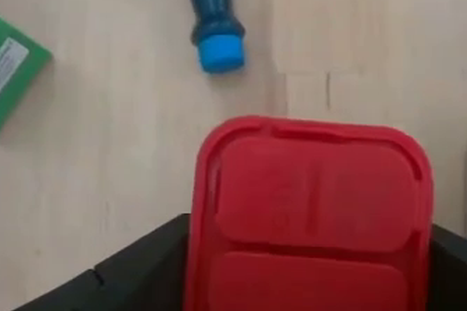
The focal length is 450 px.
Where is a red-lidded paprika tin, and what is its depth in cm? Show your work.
Position in the image: (311, 251)
Opposite edges: (186, 257), (429, 271)
Size in pixels = √((429 - 186)² + (271 - 257)²) = 243 px
Actual size ≈ 4.7 cm
Distance from the camera = focal length × actual size / size in pixels = 450 × 4.7 / 243 = 8.7 cm
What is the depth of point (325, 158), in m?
0.09
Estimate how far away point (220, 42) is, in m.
0.16
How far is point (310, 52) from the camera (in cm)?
17.5
